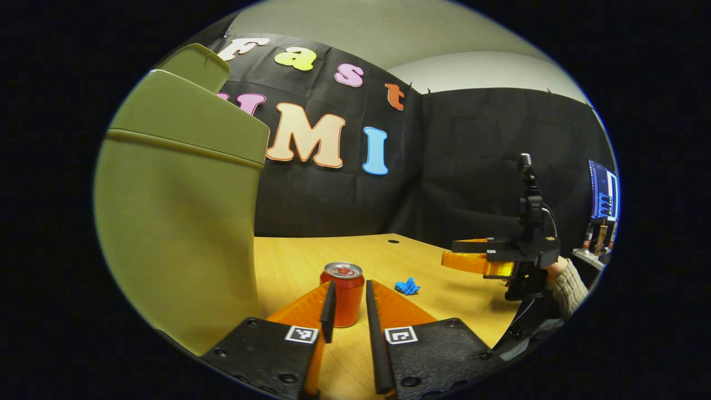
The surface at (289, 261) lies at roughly 465 millimetres from the camera.
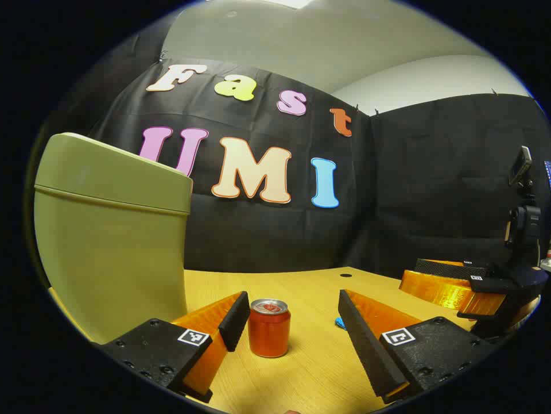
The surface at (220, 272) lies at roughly 681 millimetres from the camera.
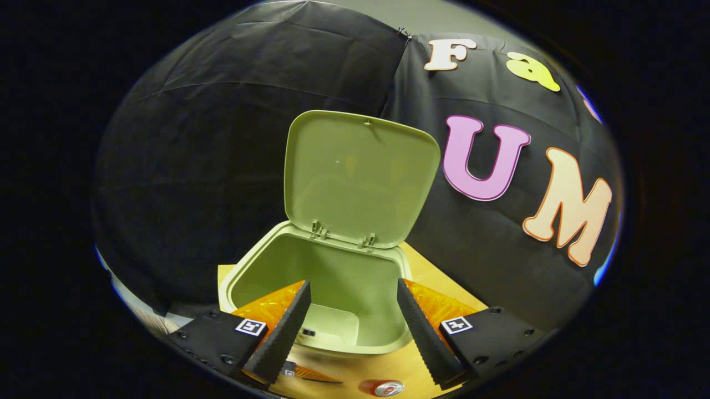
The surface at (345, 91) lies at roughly 526 millimetres from the camera.
